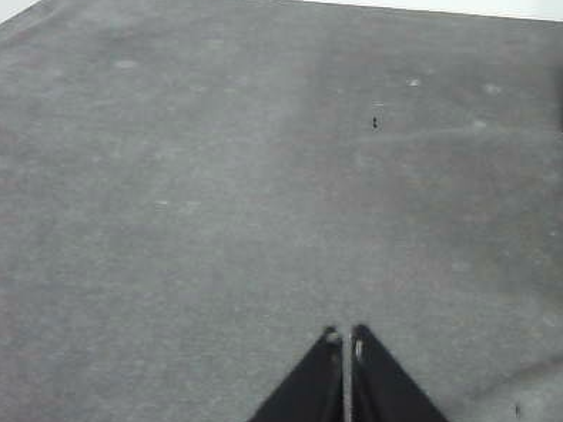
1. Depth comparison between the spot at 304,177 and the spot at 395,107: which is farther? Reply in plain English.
The spot at 395,107 lies farther out.
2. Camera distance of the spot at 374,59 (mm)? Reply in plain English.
Depth: 566 mm.
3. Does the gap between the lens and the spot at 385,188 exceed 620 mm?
No
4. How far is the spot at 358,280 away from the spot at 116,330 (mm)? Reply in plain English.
Around 114 mm, point to point.
